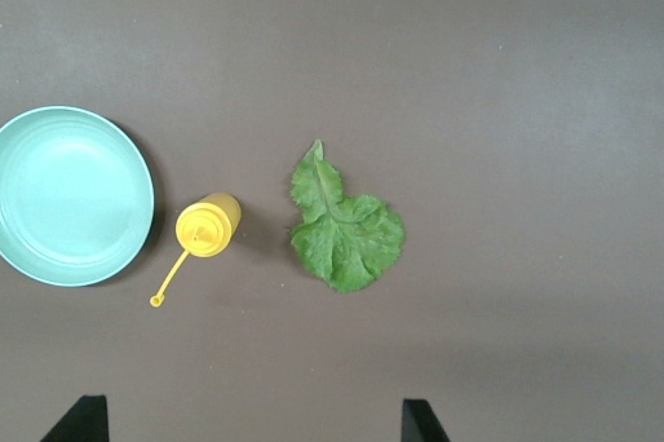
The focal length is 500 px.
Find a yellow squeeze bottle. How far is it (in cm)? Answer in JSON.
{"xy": [208, 226], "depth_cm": 42.0}
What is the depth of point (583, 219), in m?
0.56
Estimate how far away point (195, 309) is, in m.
0.59
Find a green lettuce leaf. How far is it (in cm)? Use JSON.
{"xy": [348, 233], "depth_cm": 56.1}
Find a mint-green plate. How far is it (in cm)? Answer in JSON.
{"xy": [65, 197], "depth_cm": 56.5}
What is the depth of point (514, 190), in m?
0.56
